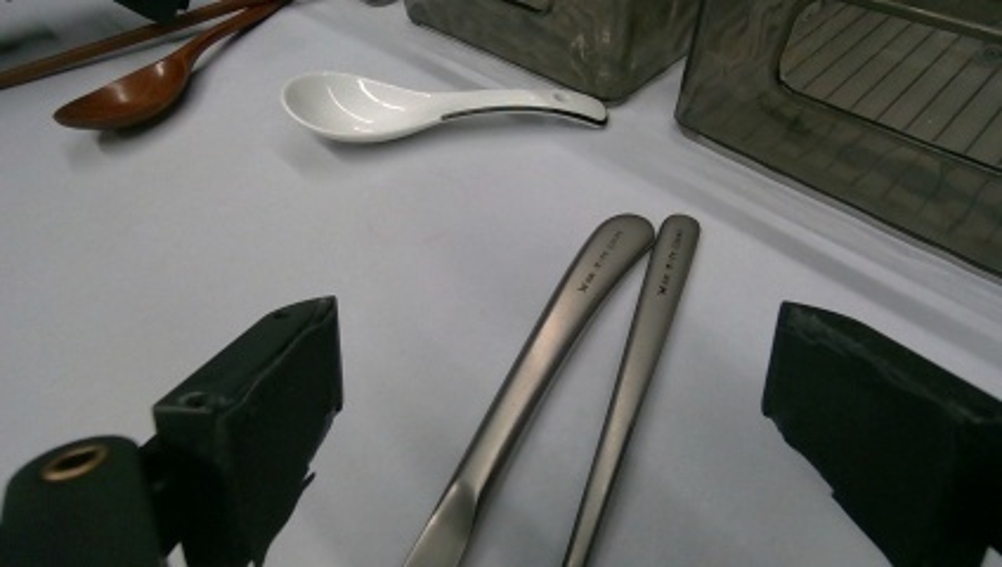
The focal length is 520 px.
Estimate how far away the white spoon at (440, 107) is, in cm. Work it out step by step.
Real size ≈ 13.1 cm
Edges: (284, 107), (603, 107)
Size in pixels = 603 − 284 = 319 px
Distance = focal length × real size / size in pixels = 520 × 13.1 / 319 = 21.4 cm
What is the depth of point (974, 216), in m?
0.148
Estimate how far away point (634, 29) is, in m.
0.199
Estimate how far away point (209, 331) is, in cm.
16.6
